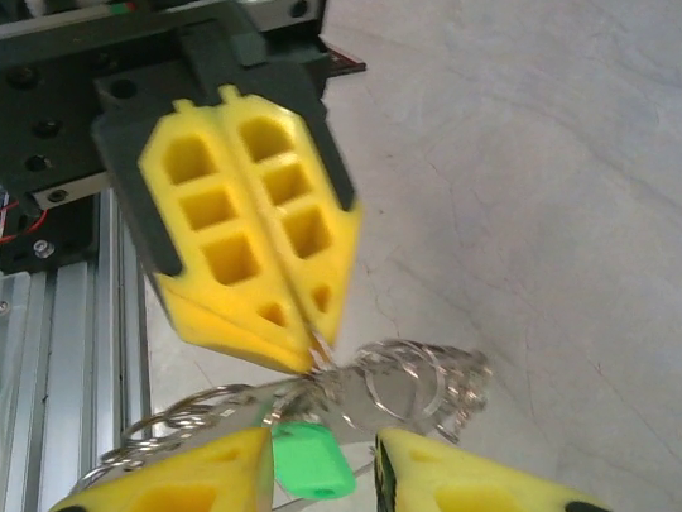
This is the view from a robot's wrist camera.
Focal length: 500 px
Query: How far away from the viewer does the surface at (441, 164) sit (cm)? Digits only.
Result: 39.4
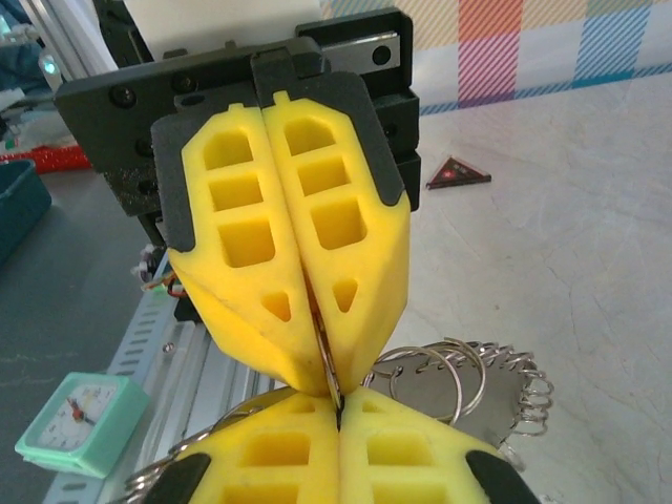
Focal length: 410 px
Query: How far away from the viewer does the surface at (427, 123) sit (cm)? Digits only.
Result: 58.6
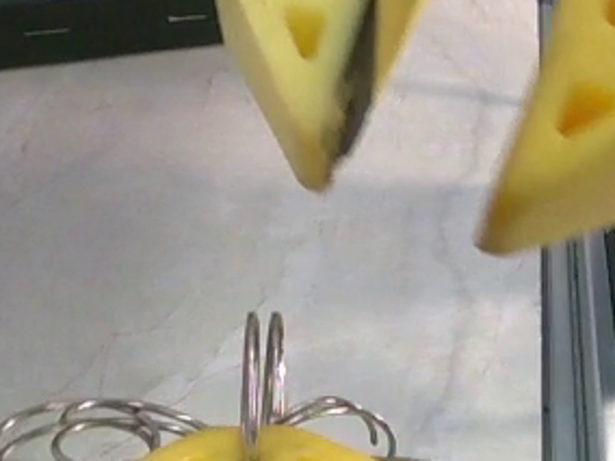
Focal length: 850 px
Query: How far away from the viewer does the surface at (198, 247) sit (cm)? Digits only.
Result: 36.4
